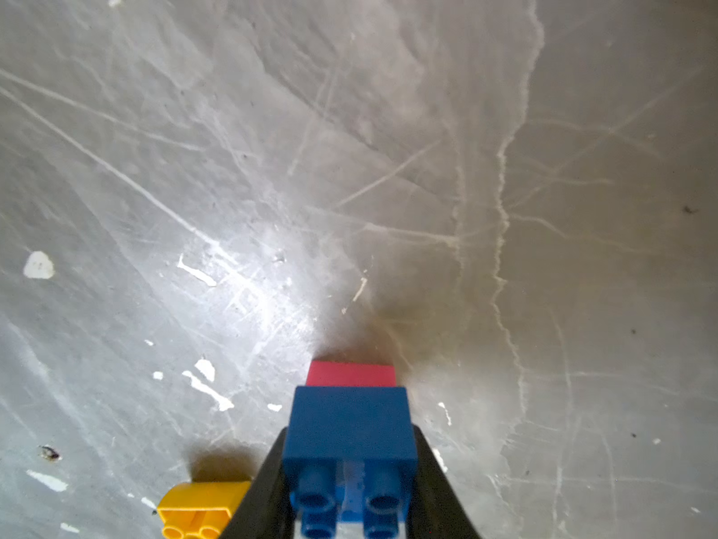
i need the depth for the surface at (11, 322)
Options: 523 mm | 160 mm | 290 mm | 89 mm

89 mm

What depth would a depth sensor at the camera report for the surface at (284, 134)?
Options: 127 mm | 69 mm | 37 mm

69 mm

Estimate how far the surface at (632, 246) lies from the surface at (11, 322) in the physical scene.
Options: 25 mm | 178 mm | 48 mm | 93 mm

178 mm

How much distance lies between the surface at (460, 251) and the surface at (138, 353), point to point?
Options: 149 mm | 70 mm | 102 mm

102 mm

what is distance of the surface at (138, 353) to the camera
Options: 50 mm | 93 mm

93 mm

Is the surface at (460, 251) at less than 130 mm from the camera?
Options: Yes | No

Yes

